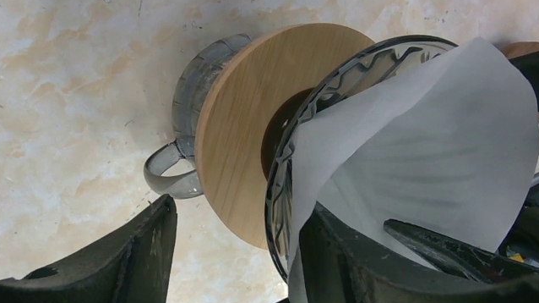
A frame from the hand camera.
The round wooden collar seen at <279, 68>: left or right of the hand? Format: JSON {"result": "right"}
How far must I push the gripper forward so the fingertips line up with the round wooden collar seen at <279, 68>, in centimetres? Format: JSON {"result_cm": 5.6}
